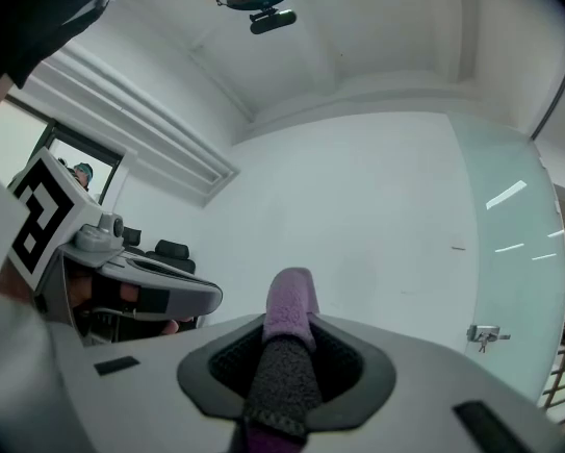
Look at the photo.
**Question:** Let me know whether pixel (340, 152) is farther from the camera than 2.2 ft. (Y/N)
**Answer:** Y

**Question:** What's the depth of pixel (334, 94) in this frame? Report lengths in feet. No need to be exact.
**Answer:** about 5 ft

**Question:** I'm trying to figure out if pixel (337, 312) or pixel (298, 125) is closer to the camera. Which?
**Answer:** pixel (337, 312)

**Question:** Looking at this photo, is pixel (259, 127) or pixel (204, 125) farther from where the picture was taken?
**Answer:** pixel (259, 127)

**Question:** I need to know: is pixel (288, 342) over 0.2 ft from the camera? (Y/N)
**Answer:** Y

**Question:** Let me check the distance from pixel (337, 312) to pixel (298, 125). Report lengths in feet. No need to be exact.
**Answer:** about 6 ft

